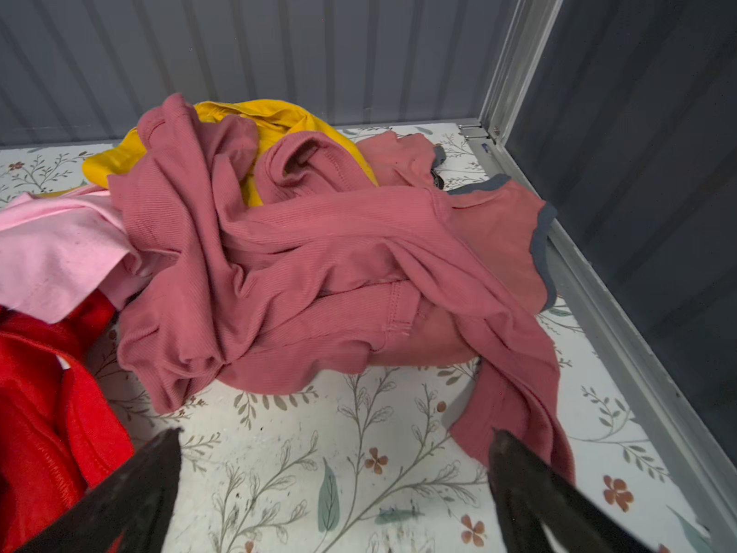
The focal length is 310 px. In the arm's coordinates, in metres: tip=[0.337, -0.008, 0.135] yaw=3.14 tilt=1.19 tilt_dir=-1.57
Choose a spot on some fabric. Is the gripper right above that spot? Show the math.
Fabric: pixel (294, 285)
Going straight down, the gripper lands at: (334, 504)
Gap right in the image ≈ -0.025 m
Gap up in the image ≈ 0.103 m
Image right, in the arm's axes = (cos(yaw), sin(yaw)) = (cos(3.14), sin(3.14)) = (-1.000, 0.002)
Image up, in the arm's axes = (-sin(yaw), cos(yaw)) = (-0.002, -1.000)
Move = gap right × image right + gap up × image up = -0.025 × (-1.000, 0.002) + 0.103 × (-0.002, -1.000) = (0.025, -0.103) m
New position = tip + move = (0.337, -0.008) + (0.025, -0.103) = (0.362, -0.111) m
Length of the move = √(0.025² + (-0.103)²) = 0.106 m
Lined up (within 0.02 m)? 0.106 ≥ 0.02, so no
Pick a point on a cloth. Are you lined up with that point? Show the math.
Cloth: pixel (30, 258)
Going straight down, the gripper lands at: (334, 504)
Gap right in the image ≈ -0.185 m
Gap up in the image ≈ 0.108 m
Image right, in the arm's axes = (cos(yaw), sin(yaw)) = (cos(3.14), sin(3.14)) = (-1.000, 0.002)
Image up, in the arm's axes = (-sin(yaw), cos(yaw)) = (-0.002, -1.000)
Move = gap right × image right + gap up × image up = -0.185 × (-1.000, 0.002) + 0.108 × (-0.002, -1.000) = (0.185, -0.108) m
New position = tip + move = (0.337, -0.008) + (0.185, -0.108) = (0.522, -0.116) m
Length of the move = √(0.185² + (-0.108)²) = 0.214 m
Lined up (within 0.02 m)? 0.214 ≥ 0.02, so no
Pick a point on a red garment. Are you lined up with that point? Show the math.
Red garment: pixel (45, 431)
Going straight down, the gripper lands at: (334, 504)
Gap right in the image ≈ -0.171 m
Gap up in the image ≈ 0.031 m
Image right, in the arm's axes = (cos(yaw), sin(yaw)) = (cos(3.14), sin(3.14)) = (-1.000, 0.002)
Image up, in the arm's axes = (-sin(yaw), cos(yaw)) = (-0.002, -1.000)
Move = gap right × image right + gap up × image up = -0.171 × (-1.000, 0.002) + 0.031 × (-0.002, -1.000) = (0.171, -0.031) m
New position = tip + move = (0.337, -0.008) + (0.171, -0.031) = (0.508, -0.039) m
Length of the move = √(0.171² + (-0.031)²) = 0.174 m
Lined up (within 0.02 m)? 0.174 ≥ 0.02, so no
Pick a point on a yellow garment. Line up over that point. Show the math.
Yellow garment: pixel (279, 118)
Going straight down, the gripper lands at: (334, 504)
Gap right in the image ≈ -0.057 m
Gap up in the image ≈ 0.313 m
Image right, in the arm's axes = (cos(yaw), sin(yaw)) = (cos(3.14), sin(3.14)) = (-1.000, 0.002)
Image up, in the arm's axes = (-sin(yaw), cos(yaw)) = (-0.002, -1.000)
Move = gap right × image right + gap up × image up = -0.057 × (-1.000, 0.002) + 0.313 × (-0.002, -1.000) = (0.056, -0.313) m
New position = tip + move = (0.337, -0.008) + (0.056, -0.313) = (0.393, -0.321) m
Length of the move = √(0.056² + (-0.313)²) = 0.318 m
Lined up before the move (within 0.02 m)? 0.318 ≥ 0.02, so no
